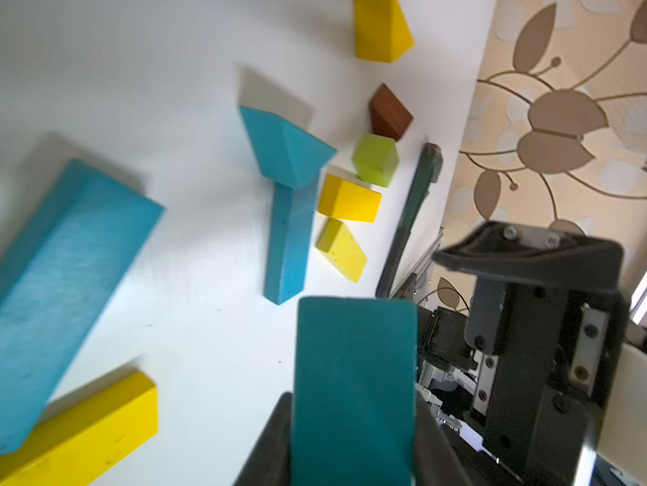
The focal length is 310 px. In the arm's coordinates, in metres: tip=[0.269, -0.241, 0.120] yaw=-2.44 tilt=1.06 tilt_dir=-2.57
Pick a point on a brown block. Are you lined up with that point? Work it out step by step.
Brown block: pixel (391, 117)
Where the gripper would land if lowered vertically: (145, 282)
Error right in the picture ≈ 0.217 m
Error up in the picture ≈ 0.024 m
Picture right, in the arm's axes = (cos(yaw), sin(yaw)) = (cos(-2.44), sin(-2.44)) = (-0.764, -0.645)
Picture up, in the arm's axes = (-sin(yaw), cos(yaw)) = (0.645, -0.764)
Move = error right × picture right + error up × picture up = 0.217 × (-0.764, -0.645) + 0.024 × (0.645, -0.764) = (-0.150, -0.158) m
Goal = tip + move = (0.269, -0.241) + (-0.150, -0.158) = (0.119, -0.399) m
Distance to move = √((-0.150)² + (-0.158)²) = 0.218 m
Lined up (within 0.02 m)? 0.218 ≥ 0.02, so no
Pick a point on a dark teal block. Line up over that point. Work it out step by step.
Dark teal block: pixel (87, 202)
Where the gripper would land if lowered vertically: (145, 282)
Error right in the picture ≈ -0.011 m
Error up in the picture ≈ 0.047 m
Picture right, in the arm's axes = (cos(yaw), sin(yaw)) = (cos(-2.44), sin(-2.44)) = (-0.764, -0.645)
Picture up, in the arm's axes = (-sin(yaw), cos(yaw)) = (0.645, -0.764)
Move = error right × picture right + error up × picture up = -0.011 × (-0.764, -0.645) + 0.047 × (0.645, -0.764) = (0.039, -0.029) m
Goal = tip + move = (0.269, -0.241) + (0.039, -0.029) = (0.308, -0.270) m
Distance to move = √(0.039² + (-0.029)²) = 0.049 m
Lined up before moving (within 0.02 m)? 0.049 ≥ 0.02, so no
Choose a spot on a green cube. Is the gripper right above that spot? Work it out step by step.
Green cube: pixel (375, 157)
Where the gripper would land if lowered vertically: (145, 282)
Error right in the picture ≈ 0.184 m
Error up in the picture ≈ -0.001 m
Picture right, in the arm's axes = (cos(yaw), sin(yaw)) = (cos(-2.44), sin(-2.44)) = (-0.764, -0.645)
Picture up, in the arm's axes = (-sin(yaw), cos(yaw)) = (0.645, -0.764)
Move = error right × picture right + error up × picture up = 0.184 × (-0.764, -0.645) + (-0.001) × (0.645, -0.764) = (-0.141, -0.118) m
Goal = tip + move = (0.269, -0.241) + (-0.141, -0.118) = (0.128, -0.359) m
Distance to move = √((-0.141)² + (-0.118)²) = 0.184 m
Lined up (within 0.02 m)? 0.184 ≥ 0.02, so no
